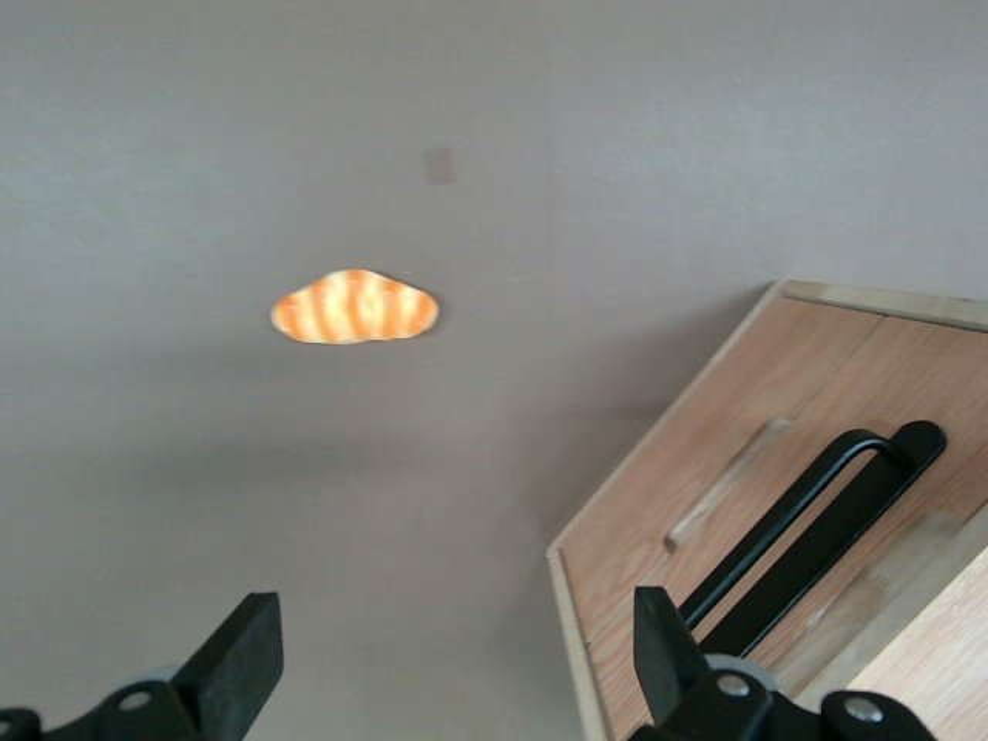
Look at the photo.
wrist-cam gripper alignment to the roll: 0.11 m left; 0.05 m up
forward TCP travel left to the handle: 0.15 m
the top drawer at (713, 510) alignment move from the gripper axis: 0.16 m right; 0.08 m down
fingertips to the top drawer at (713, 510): 0.29 m
